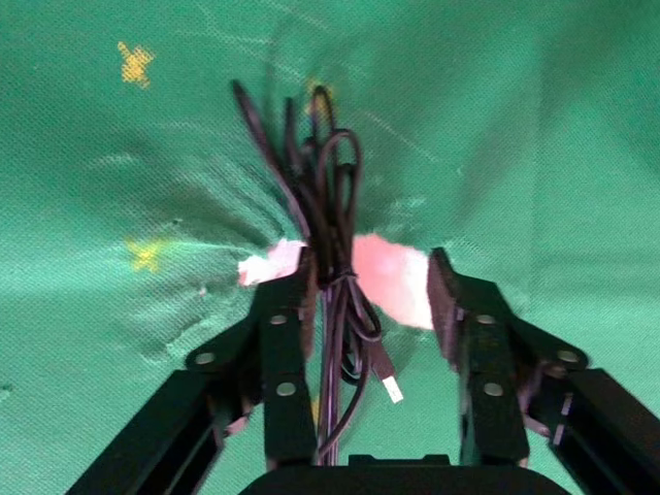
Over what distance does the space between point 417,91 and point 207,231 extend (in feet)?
0.325

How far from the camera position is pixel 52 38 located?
0.516 feet

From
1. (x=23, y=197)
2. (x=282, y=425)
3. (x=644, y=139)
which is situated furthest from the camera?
(x=644, y=139)

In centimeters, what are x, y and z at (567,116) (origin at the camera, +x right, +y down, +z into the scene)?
(10.2, -5.7, 19.0)

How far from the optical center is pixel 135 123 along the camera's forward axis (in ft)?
0.538

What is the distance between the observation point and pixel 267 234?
0.576ft

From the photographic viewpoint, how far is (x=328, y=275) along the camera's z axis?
0.170 meters

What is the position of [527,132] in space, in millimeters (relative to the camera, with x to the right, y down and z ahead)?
(84, -49, 188)

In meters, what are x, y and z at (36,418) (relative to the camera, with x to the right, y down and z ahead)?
(-0.110, 0.064, 0.169)

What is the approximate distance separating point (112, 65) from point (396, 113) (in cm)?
10.5

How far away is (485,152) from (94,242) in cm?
15.7

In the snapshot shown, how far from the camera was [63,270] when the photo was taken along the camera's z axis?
0.165 m

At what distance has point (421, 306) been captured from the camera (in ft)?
0.618

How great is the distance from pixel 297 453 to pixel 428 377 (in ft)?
0.406

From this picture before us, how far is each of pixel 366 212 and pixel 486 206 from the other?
5.2 centimetres

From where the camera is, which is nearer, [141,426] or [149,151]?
[141,426]

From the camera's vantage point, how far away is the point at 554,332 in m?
0.199

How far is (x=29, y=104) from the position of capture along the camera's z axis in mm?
158

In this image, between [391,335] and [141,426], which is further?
[391,335]

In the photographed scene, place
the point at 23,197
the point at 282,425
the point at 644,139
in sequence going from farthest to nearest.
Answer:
the point at 644,139, the point at 23,197, the point at 282,425

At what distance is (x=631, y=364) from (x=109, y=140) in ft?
0.805

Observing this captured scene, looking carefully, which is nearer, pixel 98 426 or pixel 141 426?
pixel 141 426

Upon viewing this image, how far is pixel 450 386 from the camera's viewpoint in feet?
0.637
